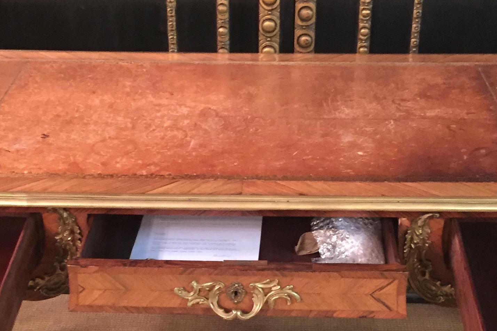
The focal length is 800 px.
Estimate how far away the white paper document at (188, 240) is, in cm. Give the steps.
Edges: (136, 237), (260, 237)
True size ≈ 21.0 cm
Size in the image = 260 - 136 = 124 px
Depth = focal length × true size / size in the image = 800 × 21.0 / 124 = 135.5 cm
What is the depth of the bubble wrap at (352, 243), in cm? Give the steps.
Edges: (313, 234), (382, 234)
True size ≈ 11.6 cm
Size in the image = 382 - 313 = 69 px
Depth = focal length × true size / size in the image = 800 × 11.6 / 69 = 134.5 cm
